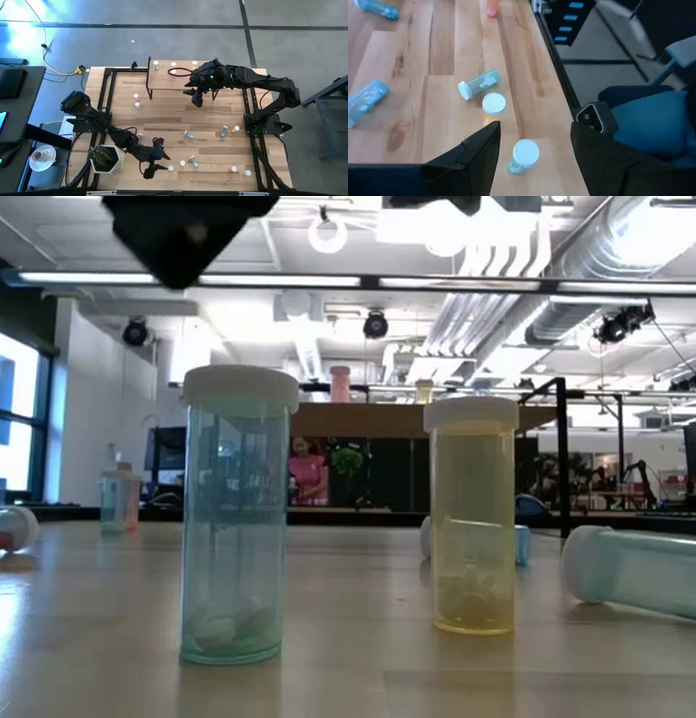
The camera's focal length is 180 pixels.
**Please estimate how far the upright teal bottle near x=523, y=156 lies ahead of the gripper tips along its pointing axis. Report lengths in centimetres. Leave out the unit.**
4.8

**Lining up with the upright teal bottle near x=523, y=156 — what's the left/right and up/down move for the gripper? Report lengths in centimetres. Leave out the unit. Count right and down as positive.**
(-1.0, 5.7)

